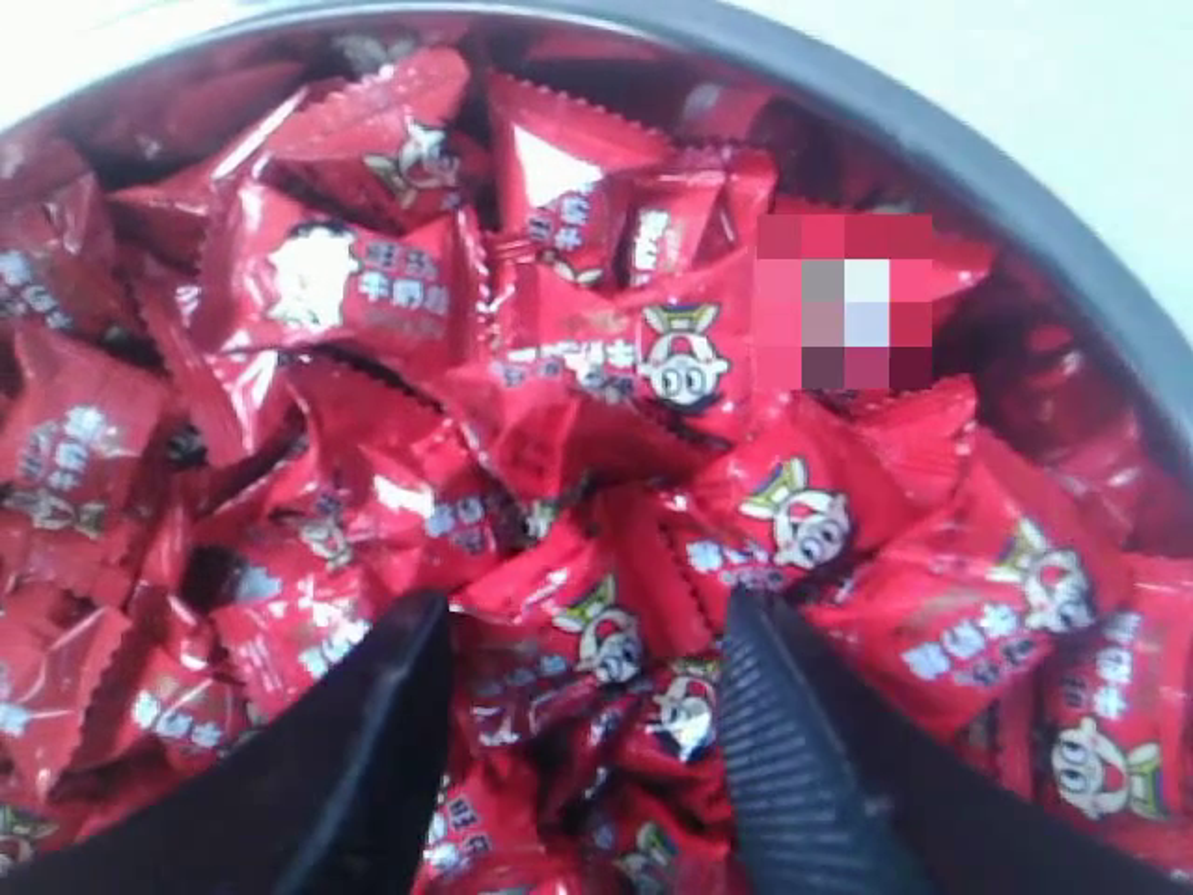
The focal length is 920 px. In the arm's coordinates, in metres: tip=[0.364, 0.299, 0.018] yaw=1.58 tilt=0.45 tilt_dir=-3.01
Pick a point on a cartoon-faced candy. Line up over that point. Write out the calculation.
Cartoon-faced candy: at (809, 517)
Where the gripper would land: (590, 647)
Gap right in the image ≈ 0.029 m
Gap up in the image ≈ 0.019 m
Image right, in the arm's axes = (cos(yaw), sin(yaw)) = (cos(1.58), sin(1.58)) = (-0.009, 1.000)
Image up, in the arm's axes = (-sin(yaw), cos(yaw)) = (-1.000, -0.009)
Move = gap right × image right + gap up × image up = 0.029 × (-0.009, 1.000) + 0.019 × (-1.000, -0.009) = (-0.019, 0.029) m
Target = tip + move = (0.364, 0.299) + (-0.019, 0.029) = (0.345, 0.328) m
Length of the move = √((-0.019)² + 0.029²) = 0.035 m
Lined up before the move (within 0.02 m)? 0.035 ≥ 0.02, so no
